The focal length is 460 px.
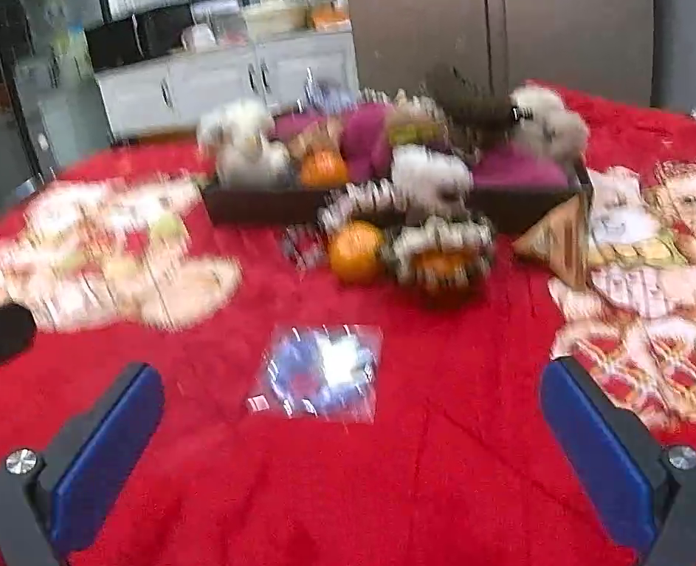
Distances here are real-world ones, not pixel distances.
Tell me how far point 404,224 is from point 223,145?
0.174 meters

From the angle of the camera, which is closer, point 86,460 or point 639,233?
point 86,460

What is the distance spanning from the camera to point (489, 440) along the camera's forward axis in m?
0.189

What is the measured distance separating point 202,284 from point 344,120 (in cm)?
19.0

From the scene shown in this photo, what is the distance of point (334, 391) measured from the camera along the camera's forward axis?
0.226 metres

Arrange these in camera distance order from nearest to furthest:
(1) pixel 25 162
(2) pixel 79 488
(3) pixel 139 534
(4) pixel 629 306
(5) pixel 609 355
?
(2) pixel 79 488 → (3) pixel 139 534 → (5) pixel 609 355 → (4) pixel 629 306 → (1) pixel 25 162

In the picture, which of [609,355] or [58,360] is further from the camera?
[58,360]

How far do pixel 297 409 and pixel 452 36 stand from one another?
1195mm

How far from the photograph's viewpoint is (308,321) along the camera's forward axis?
0.275m

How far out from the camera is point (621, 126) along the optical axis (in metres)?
0.440

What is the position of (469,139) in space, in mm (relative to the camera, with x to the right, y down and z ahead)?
(99, -115, 345)

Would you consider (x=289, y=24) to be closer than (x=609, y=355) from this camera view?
No

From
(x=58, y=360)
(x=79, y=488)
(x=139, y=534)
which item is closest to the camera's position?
(x=79, y=488)

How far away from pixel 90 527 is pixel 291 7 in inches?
76.39

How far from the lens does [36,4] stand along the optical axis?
1422 mm

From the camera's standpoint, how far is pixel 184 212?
42.7 centimetres

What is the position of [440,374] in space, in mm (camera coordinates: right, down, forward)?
(47, 47, 226)

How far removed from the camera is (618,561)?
0.127 meters

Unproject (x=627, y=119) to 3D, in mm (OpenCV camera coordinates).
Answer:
(344, -190, 452)

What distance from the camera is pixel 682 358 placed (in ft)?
0.638

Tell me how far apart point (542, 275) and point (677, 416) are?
13.1 cm

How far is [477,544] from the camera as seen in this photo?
5.91 inches

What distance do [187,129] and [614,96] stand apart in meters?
1.153
